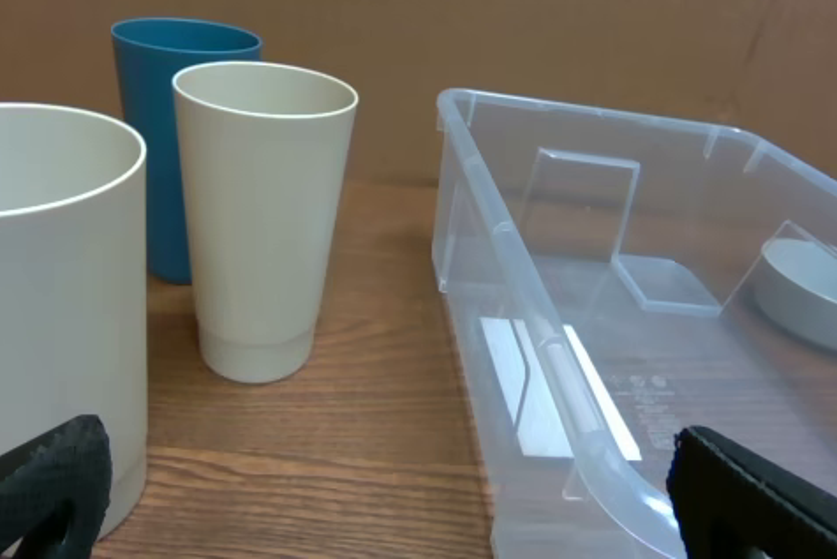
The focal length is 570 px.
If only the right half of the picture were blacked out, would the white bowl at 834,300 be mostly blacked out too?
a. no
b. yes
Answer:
b.
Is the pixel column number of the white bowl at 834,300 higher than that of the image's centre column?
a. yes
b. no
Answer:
a.
